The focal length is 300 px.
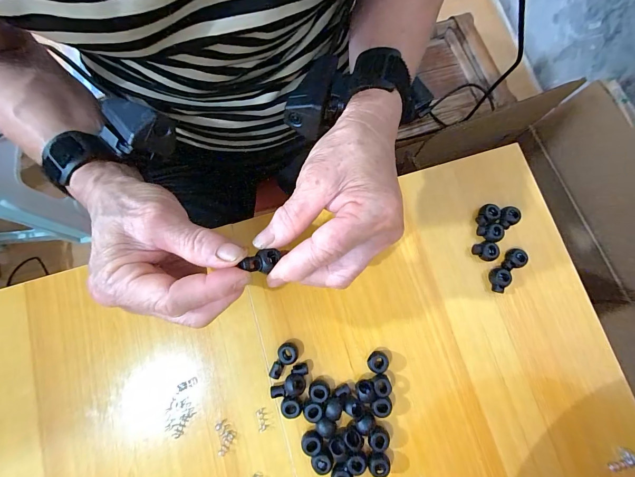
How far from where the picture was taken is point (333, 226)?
0.545 feet

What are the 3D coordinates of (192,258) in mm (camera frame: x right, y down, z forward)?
(-75, 12, 177)

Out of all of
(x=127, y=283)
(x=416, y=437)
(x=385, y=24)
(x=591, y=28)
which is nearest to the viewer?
(x=127, y=283)

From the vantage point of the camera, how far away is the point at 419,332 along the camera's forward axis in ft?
0.88

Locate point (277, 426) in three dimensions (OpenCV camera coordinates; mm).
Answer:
(-34, 159, 252)

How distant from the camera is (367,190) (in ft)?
0.54

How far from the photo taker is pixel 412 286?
0.27 meters

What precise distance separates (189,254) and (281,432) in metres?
0.18

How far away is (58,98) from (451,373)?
39.9 centimetres

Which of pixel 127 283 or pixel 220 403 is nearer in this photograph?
pixel 127 283

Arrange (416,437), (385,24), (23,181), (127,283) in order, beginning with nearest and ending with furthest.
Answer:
(127,283) < (385,24) < (416,437) < (23,181)

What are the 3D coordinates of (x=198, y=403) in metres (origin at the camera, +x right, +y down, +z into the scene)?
(-0.102, 0.142, 0.255)

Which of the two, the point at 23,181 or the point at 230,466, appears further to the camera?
the point at 23,181

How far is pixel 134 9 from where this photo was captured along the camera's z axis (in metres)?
0.16

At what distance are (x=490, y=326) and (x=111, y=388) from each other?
338mm

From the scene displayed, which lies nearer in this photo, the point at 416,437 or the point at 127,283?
the point at 127,283

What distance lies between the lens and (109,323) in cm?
26.8

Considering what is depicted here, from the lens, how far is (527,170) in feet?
0.96

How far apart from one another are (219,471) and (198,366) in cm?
8.5

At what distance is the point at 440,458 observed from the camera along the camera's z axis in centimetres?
25.0

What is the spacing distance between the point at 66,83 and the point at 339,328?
31.1cm

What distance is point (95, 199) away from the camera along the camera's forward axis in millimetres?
190

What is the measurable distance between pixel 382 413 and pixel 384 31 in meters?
0.30
